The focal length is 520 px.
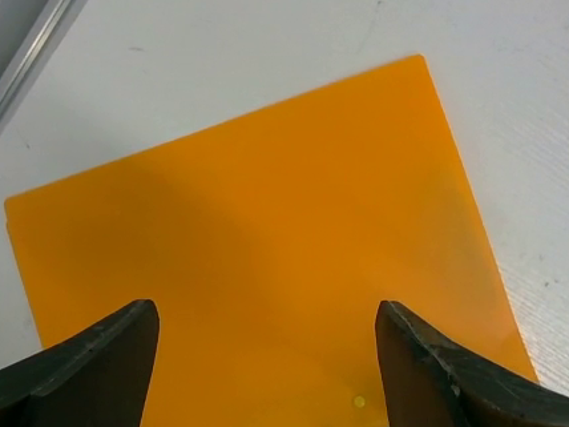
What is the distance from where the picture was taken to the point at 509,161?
35.8 centimetres

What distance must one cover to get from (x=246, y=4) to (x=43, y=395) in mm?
348

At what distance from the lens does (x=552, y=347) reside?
344 millimetres

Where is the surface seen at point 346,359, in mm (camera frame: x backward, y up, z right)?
(-340, -98, 41)

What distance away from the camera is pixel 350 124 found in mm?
361

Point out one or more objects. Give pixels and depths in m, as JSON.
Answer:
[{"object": "orange file", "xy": [254, 248], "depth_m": 0.356}]

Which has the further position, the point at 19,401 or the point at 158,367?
the point at 158,367

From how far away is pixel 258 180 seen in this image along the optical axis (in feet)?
1.19

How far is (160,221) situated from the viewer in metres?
0.36

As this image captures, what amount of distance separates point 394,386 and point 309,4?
1.038ft

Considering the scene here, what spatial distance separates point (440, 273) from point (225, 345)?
153 millimetres

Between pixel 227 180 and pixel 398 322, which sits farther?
pixel 227 180

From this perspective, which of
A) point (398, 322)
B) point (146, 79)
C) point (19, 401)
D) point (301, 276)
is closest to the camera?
point (19, 401)

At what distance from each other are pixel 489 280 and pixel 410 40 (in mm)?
173

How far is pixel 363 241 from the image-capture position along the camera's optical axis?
0.35 m

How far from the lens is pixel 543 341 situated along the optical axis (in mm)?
345

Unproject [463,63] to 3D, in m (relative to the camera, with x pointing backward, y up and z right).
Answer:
(-0.366, 0.103, 0.123)

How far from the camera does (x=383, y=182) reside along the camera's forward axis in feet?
1.16
